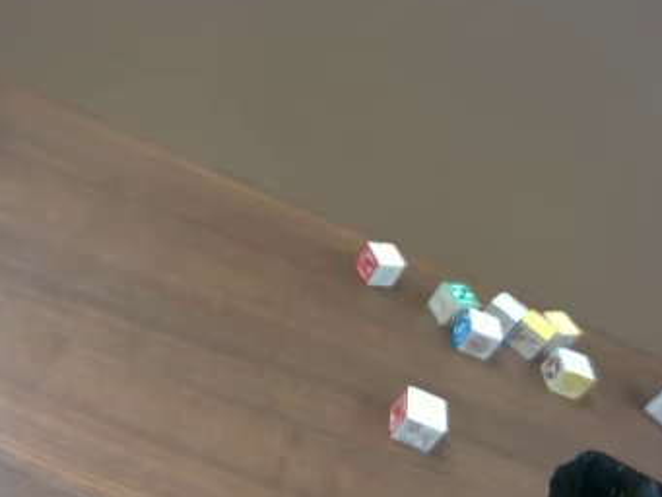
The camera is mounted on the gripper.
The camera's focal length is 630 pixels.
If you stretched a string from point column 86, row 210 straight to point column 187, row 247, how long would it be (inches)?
Straight line: 3.6 inches.

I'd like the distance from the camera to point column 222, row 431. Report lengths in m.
0.409 meters, roughly.

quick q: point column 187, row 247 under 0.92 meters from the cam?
yes

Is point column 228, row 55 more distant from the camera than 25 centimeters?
yes

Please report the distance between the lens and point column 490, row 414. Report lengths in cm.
Somewhere near 54.5 centimeters.

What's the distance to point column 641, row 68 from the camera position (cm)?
The depth is 57.1 centimeters.

